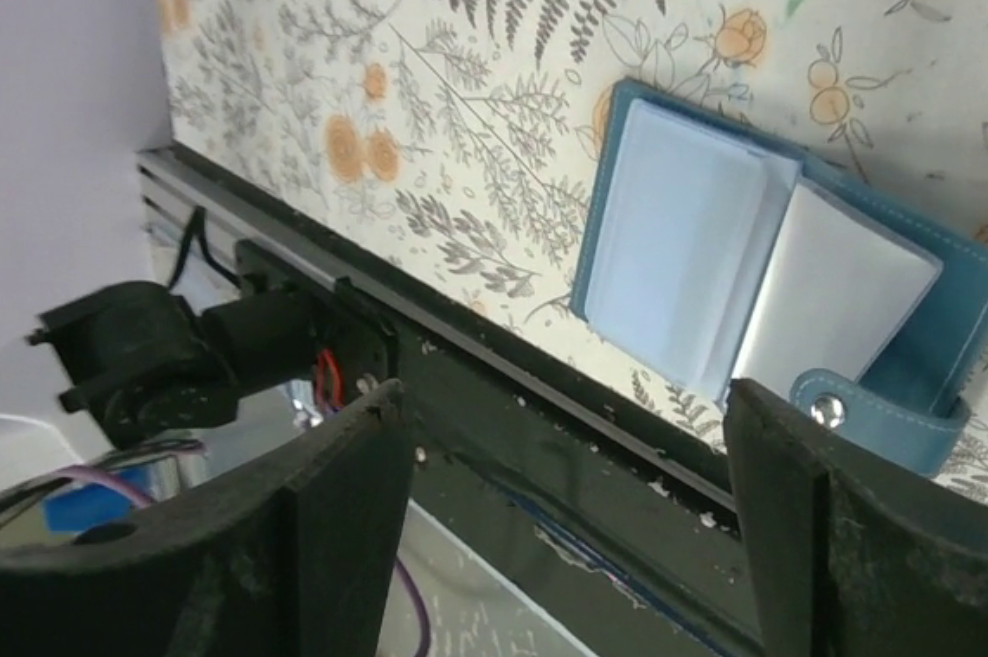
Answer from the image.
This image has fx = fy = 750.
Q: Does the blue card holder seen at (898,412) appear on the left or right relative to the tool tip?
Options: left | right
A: right
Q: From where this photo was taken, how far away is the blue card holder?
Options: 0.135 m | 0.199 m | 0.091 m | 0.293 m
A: 0.199 m
